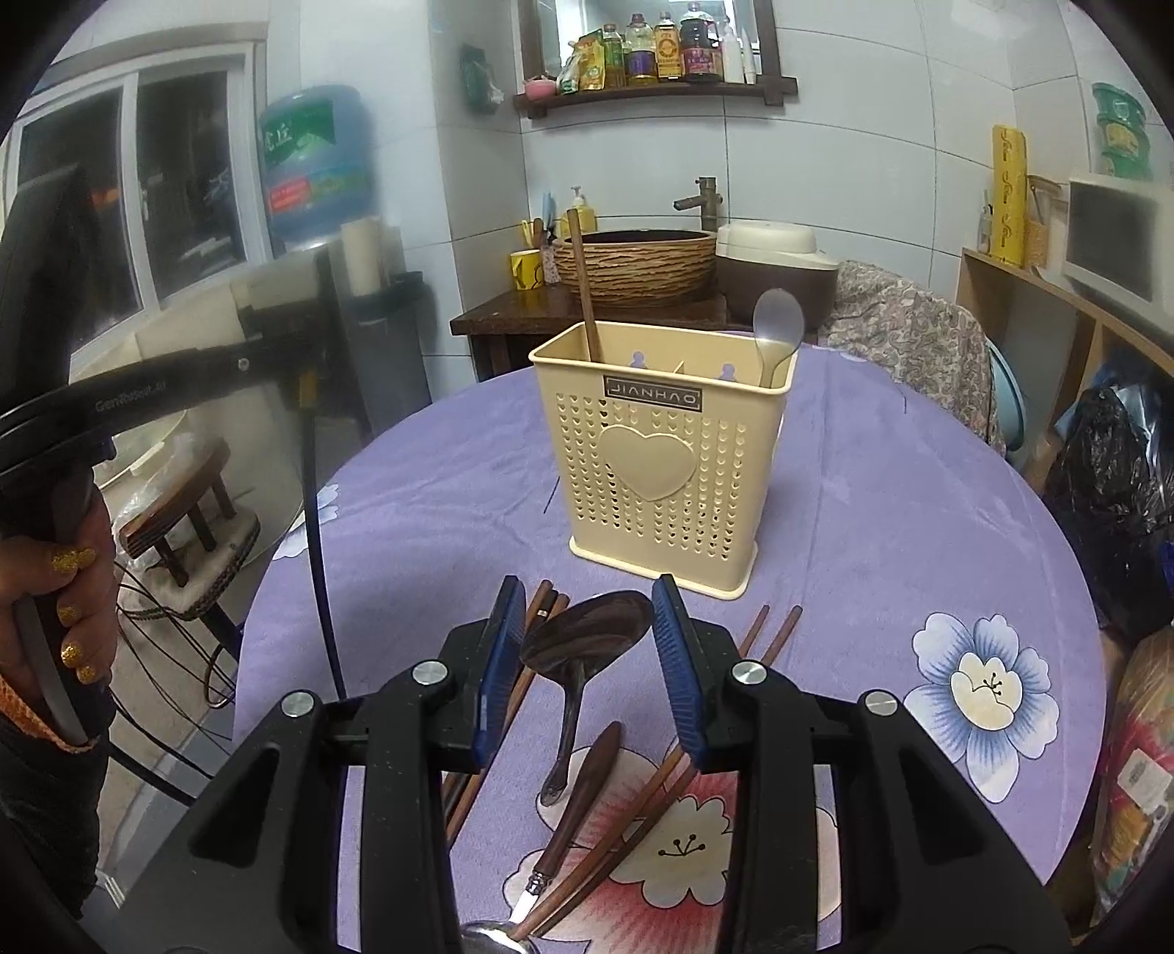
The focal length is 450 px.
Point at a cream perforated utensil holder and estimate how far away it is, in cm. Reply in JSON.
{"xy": [662, 442], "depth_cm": 23.6}
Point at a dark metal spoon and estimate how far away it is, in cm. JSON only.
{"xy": [572, 647], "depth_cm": 11.2}
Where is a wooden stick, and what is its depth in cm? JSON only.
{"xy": [580, 263], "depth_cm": 27.4}
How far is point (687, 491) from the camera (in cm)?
25.1
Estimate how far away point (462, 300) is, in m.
1.010
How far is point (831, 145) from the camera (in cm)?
81.2
